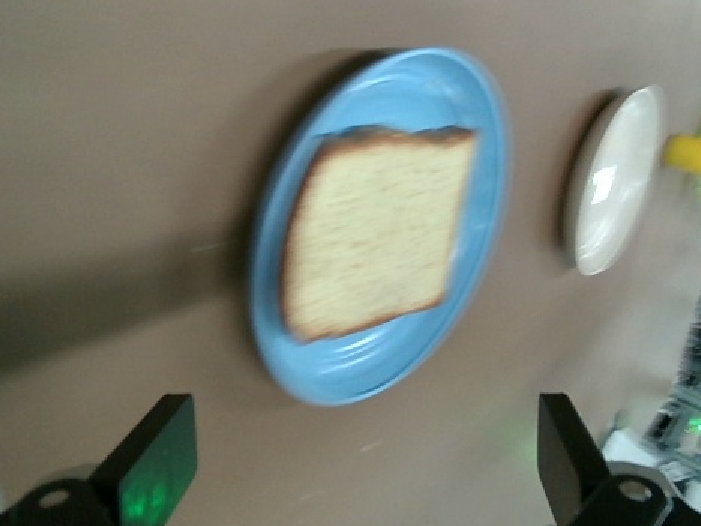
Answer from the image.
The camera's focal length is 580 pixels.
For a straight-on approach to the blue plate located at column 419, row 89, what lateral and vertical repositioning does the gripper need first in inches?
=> The offset is 0.7 inches to the right and 4.0 inches up.
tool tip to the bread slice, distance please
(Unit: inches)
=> Distance is 5.7 inches.
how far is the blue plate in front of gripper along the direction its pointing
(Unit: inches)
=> That'd be 6.5 inches.
